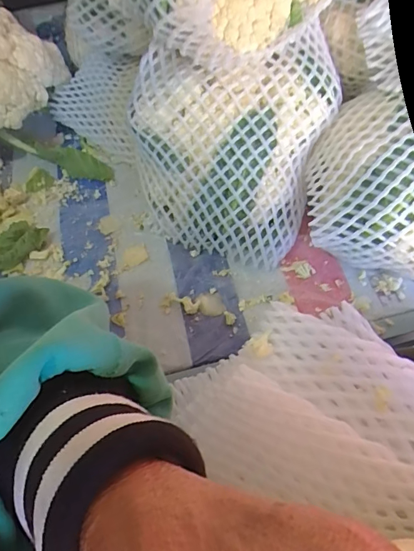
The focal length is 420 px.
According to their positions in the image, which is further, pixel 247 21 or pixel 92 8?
pixel 92 8

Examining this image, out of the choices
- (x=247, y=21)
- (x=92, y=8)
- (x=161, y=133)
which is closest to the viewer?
(x=247, y=21)

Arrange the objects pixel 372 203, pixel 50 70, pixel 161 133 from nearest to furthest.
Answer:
pixel 372 203 < pixel 161 133 < pixel 50 70

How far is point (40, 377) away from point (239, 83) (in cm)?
32.0

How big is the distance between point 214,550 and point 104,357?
0.282 ft

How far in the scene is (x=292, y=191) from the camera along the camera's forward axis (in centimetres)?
41.8

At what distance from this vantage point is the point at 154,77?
0.403 m

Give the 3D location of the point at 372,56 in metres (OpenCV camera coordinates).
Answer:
(0.151, -0.200, 0.380)

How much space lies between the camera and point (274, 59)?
1.253 feet

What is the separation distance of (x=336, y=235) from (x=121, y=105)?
0.983ft

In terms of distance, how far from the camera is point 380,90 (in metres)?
0.382

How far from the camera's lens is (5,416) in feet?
0.486

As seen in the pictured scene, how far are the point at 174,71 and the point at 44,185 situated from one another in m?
0.224

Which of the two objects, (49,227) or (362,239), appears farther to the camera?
(49,227)

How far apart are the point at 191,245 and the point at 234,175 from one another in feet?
0.327

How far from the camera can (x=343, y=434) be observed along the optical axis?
0.817 feet

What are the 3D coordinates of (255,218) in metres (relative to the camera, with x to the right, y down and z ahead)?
(0.048, -0.056, 0.413)

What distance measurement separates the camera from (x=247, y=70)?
376mm

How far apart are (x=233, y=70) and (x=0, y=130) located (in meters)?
0.296

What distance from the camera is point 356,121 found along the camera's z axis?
382 mm

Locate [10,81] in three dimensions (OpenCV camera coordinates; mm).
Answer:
(-224, -221, 474)

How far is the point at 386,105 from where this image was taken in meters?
0.375
